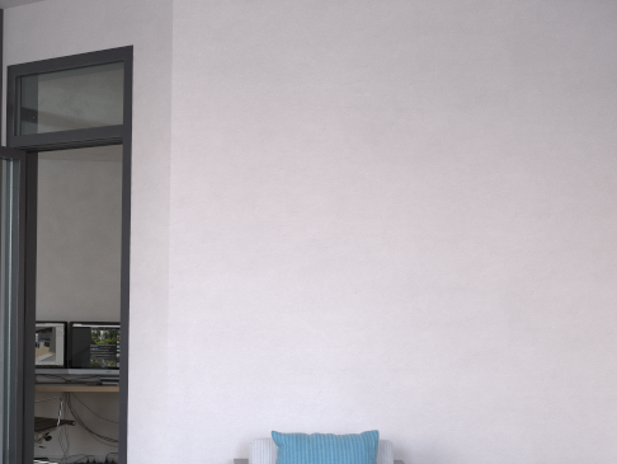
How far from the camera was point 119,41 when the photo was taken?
216 inches

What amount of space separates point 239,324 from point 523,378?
56.2 inches

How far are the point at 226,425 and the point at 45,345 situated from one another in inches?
190

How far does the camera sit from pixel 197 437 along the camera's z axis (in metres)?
5.21

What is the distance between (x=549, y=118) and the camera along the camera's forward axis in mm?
5619

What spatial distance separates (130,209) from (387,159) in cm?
126

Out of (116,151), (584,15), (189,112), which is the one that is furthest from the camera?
(116,151)

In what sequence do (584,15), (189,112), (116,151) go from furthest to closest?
(116,151), (584,15), (189,112)

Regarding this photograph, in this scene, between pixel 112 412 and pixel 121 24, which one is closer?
pixel 121 24

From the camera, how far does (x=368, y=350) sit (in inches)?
212

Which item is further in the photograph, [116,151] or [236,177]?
[116,151]

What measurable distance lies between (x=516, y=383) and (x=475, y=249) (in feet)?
2.24

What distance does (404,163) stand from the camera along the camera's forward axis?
5.47m

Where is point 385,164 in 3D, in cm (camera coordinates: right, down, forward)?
(37, -32, 545)

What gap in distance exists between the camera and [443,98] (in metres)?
5.52

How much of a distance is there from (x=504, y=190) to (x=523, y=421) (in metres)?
1.13

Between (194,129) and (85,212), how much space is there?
4.87 metres

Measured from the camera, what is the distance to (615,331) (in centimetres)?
562

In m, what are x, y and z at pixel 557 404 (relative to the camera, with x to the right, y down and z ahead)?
(1.23, 0.85, 5.54)

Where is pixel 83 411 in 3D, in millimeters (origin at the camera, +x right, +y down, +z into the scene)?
(-1999, 1585, 9830)

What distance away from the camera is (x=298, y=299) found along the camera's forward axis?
5.34 metres

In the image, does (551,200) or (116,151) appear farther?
(116,151)

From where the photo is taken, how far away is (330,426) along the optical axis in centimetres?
533
